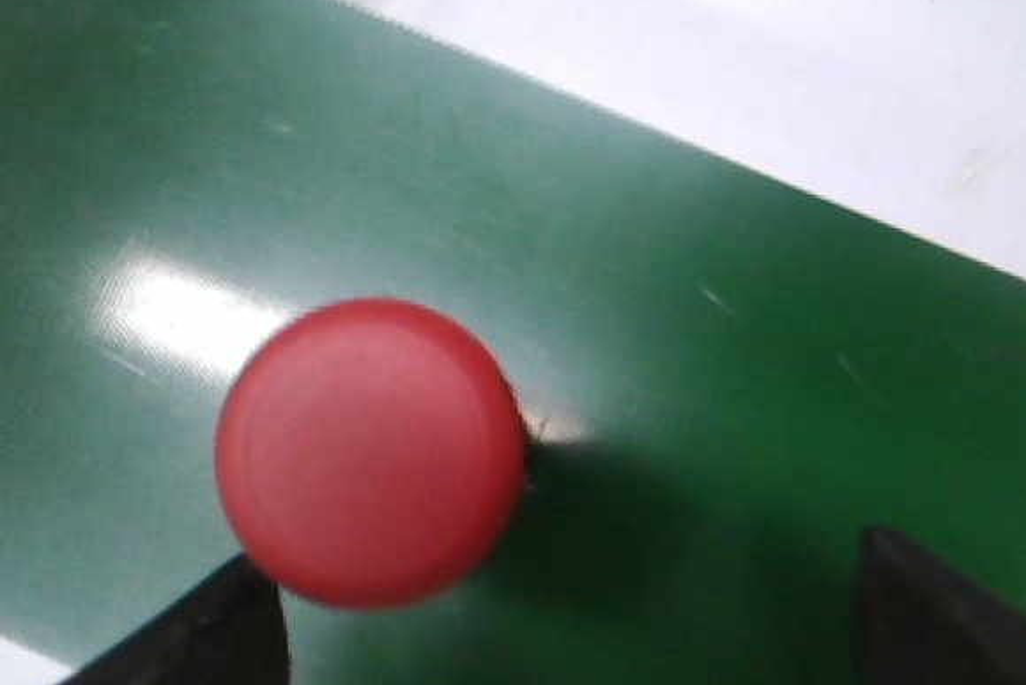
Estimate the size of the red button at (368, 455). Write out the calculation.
Physical size ≈ 2.9 cm
Opposite edges: (368, 300), (368, 606)
Apparent size = 606 − 300 = 306 px
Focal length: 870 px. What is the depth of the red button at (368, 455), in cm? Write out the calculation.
Depth = focal length × physical size / apparent size = 870 × 2.9 / 306 = 8.2 cm
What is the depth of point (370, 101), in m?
0.188
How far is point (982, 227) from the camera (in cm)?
26.3
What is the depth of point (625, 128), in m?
0.189
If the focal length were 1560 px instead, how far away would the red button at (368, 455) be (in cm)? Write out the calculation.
Depth = focal length × physical size / apparent size = 1560 × 2.9 / 306 = 14.8 cm
